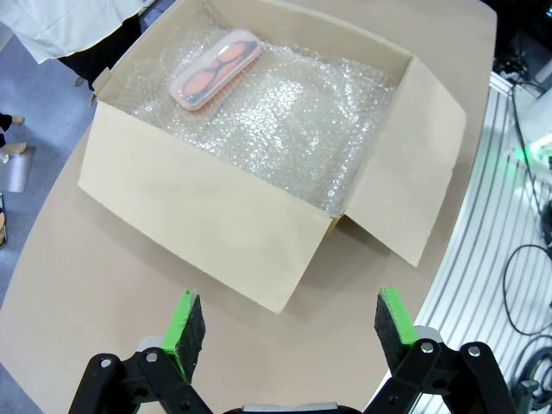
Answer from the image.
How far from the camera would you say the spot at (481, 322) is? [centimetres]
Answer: 48.9 cm.
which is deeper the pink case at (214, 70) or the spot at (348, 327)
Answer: The pink case at (214, 70).
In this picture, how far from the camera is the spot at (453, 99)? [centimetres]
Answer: 36.9 cm.
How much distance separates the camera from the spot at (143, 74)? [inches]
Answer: 16.3 in.
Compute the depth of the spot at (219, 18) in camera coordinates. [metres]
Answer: 0.456 m.
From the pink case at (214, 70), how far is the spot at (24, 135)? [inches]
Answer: 77.5 in.
